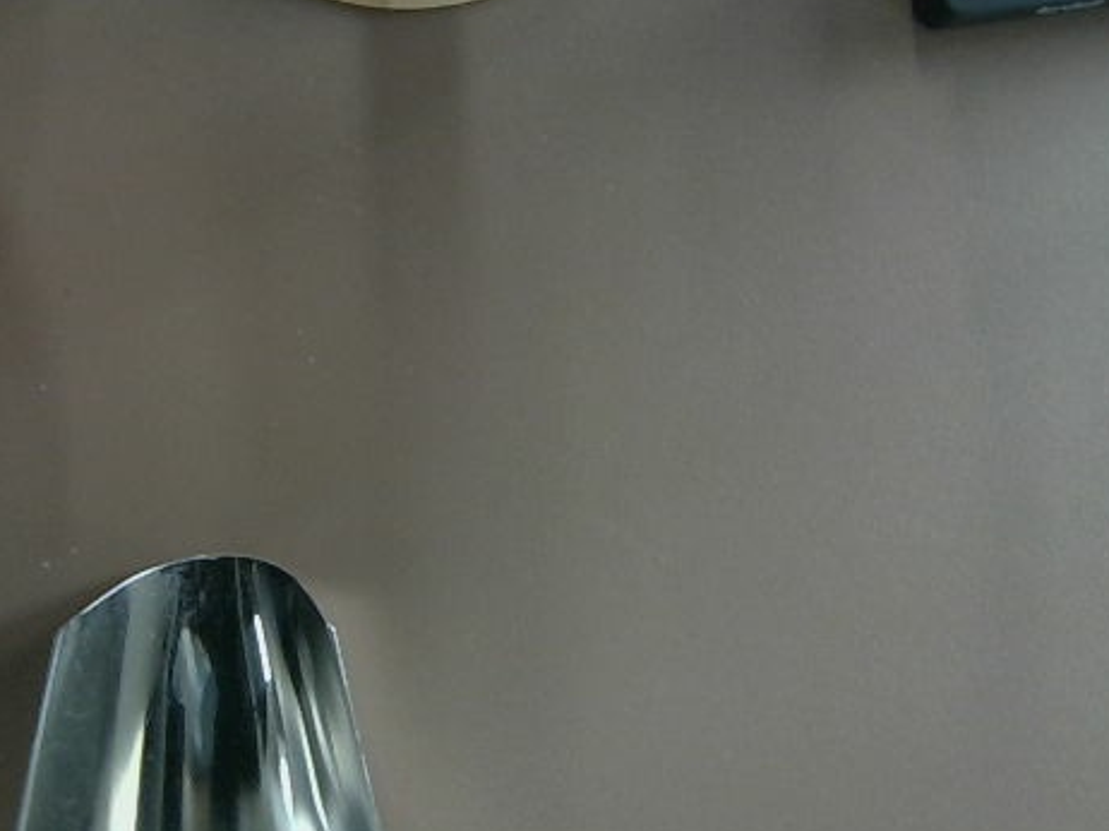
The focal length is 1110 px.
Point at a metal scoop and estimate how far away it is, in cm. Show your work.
Pixel: (198, 791)
Opposite edges: (37, 739), (358, 739)
Apparent size = 358 - 37 = 321 px
Real size ≈ 8.1 cm
Distance from the camera = focal length × real size / apparent size = 1110 × 8.1 / 321 = 28.0 cm
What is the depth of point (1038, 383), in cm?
28.5
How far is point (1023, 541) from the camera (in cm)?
28.6
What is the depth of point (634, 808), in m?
0.291
